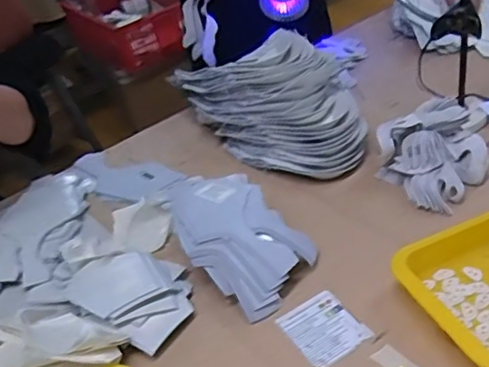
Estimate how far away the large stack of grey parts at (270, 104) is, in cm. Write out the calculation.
Opposite edges: (276, 30), (340, 177)
Physical span ≈ 25.5 cm
Span in the image = √((340 - 276)² + (177 - 30)²) = 160 px
Focal length ≈ 570 px
Distance from the camera = focal length × physical span / span in the image = 570 × 25.5 / 160 = 90.8 cm
